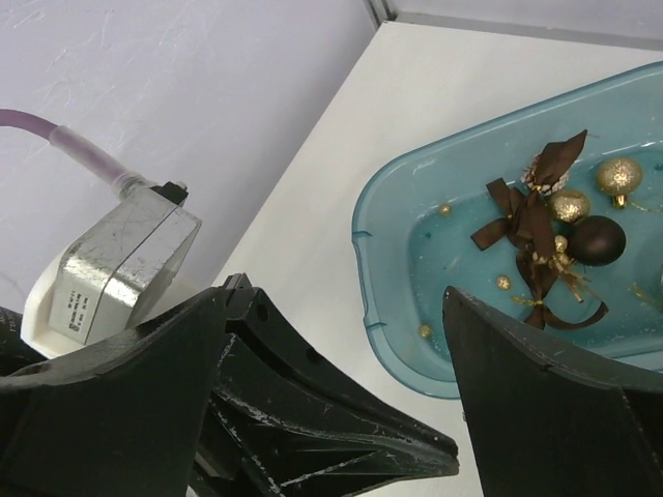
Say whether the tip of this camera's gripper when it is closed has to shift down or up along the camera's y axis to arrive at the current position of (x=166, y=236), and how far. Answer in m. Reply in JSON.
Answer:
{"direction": "up", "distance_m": 0.021}

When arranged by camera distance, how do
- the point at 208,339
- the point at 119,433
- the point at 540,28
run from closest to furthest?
the point at 119,433, the point at 208,339, the point at 540,28

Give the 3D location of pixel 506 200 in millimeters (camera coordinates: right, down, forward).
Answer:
(182, -54, 433)

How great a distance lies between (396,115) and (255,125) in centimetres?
20.5

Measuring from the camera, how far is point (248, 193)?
2.087ft

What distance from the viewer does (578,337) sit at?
371 mm

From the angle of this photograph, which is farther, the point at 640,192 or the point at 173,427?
the point at 640,192

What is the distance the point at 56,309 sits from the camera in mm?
123

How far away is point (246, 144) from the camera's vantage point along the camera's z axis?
594 mm

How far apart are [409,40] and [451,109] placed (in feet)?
0.52

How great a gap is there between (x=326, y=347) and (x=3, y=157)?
1.273 feet

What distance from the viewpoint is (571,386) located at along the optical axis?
0.224 feet

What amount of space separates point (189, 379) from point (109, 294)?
3.4 centimetres

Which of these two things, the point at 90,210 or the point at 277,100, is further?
the point at 277,100

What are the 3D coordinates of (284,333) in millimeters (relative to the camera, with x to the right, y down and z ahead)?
(-22, 36, 176)

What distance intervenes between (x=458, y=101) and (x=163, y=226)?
49.1cm

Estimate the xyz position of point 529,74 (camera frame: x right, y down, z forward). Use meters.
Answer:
(0.241, -0.220, 0.499)

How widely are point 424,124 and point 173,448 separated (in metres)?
0.51

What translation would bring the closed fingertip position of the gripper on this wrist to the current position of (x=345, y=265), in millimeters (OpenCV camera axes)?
(13, 1, 363)

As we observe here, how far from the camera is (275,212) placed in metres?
0.60

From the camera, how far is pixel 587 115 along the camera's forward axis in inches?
15.11

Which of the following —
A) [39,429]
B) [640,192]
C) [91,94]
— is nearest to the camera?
[39,429]

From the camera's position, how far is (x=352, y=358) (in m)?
0.46

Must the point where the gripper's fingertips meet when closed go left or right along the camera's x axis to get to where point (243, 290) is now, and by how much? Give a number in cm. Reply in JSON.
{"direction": "left", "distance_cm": 3.8}

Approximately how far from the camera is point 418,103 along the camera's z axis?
55.7cm

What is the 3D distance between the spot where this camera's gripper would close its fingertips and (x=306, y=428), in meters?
0.05

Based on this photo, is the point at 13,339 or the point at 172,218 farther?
the point at 13,339
